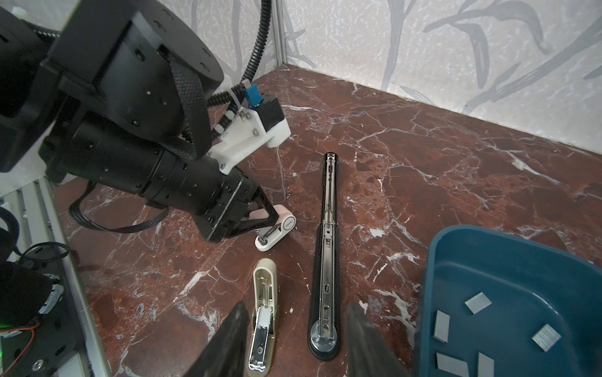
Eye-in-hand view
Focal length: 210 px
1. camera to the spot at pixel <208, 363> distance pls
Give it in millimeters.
Roughly 62 mm.
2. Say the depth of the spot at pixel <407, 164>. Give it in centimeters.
Roughly 39.6 cm.
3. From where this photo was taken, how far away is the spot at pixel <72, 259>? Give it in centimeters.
Roughly 33.4 cm.
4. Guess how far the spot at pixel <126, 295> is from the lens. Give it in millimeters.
Roughly 292 mm.
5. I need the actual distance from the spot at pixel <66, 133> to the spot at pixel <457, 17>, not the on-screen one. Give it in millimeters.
Roughly 628 mm.
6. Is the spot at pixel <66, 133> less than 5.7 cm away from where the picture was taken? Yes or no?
No.
